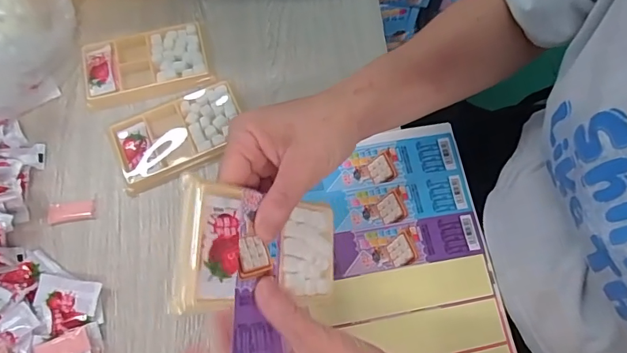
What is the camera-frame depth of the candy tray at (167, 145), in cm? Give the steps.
Opposite edges: (119, 161), (239, 111)
Actual span parallel to the image plane ≈ 12.8 cm
Span in the image = sqrt((239 - 119)^2 + (161 - 111)^2) = 130 px
Focal length ≈ 440 px
Distance from the camera = focal length * actual span / span in the image = 440 * 12.8 / 130 = 43.3 cm
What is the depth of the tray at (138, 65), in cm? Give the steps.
Opposite edges: (84, 78), (206, 52)
Actual span parallel to the image plane ≈ 13.1 cm
Span in the image = sqrt((206 - 84)^2 + (78 - 52)^2) = 125 px
Distance from the camera = focal length * actual span / span in the image = 440 * 13.1 / 125 = 46.1 cm
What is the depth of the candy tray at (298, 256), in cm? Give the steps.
Opposite edges: (178, 247), (333, 247)
Actual span parallel to the image plane ≈ 10.2 cm
Span in the image = 333 - 178 = 155 px
Distance from the camera = focal length * actual span / span in the image = 440 * 10.2 / 155 = 29.0 cm
